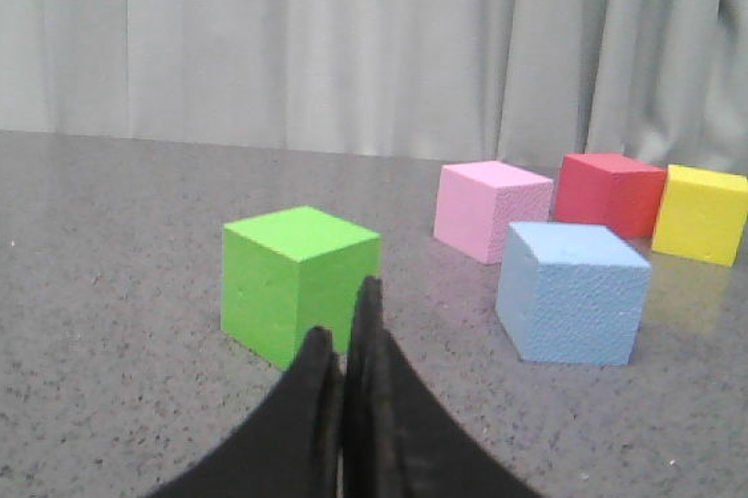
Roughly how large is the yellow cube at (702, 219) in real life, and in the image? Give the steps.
Physical span ≈ 7.4 cm
Edge pixels: (694, 258), (713, 171)
Apparent span = sqrt((713 - 694)^2 + (258 - 171)^2) = 89 px
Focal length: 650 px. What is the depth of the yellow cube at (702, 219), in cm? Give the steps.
Depth = focal length * physical span / apparent span = 650 * 7.4 / 89 = 54.0 cm
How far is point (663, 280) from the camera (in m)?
0.487
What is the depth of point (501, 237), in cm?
48.7
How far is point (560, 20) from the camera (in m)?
0.747
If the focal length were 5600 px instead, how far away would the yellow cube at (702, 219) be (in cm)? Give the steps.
Depth = focal length * physical span / apparent span = 5600 * 7.4 / 89 = 465.6 cm
